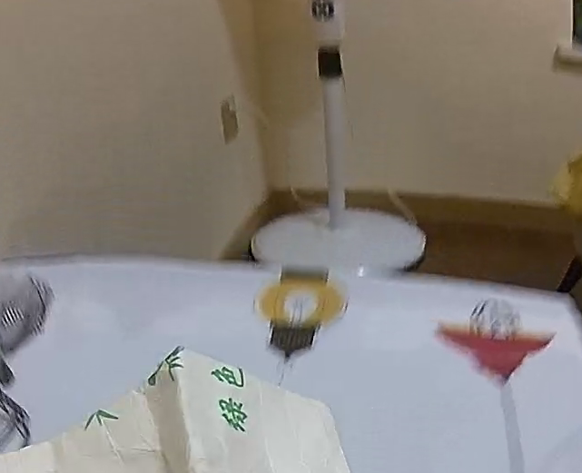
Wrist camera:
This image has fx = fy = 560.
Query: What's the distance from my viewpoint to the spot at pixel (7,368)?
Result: Around 36.0 cm
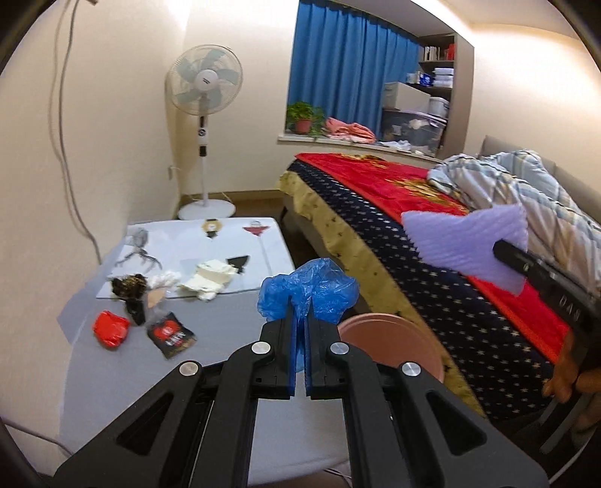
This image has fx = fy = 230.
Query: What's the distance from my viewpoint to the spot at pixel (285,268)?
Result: Around 52.9 cm
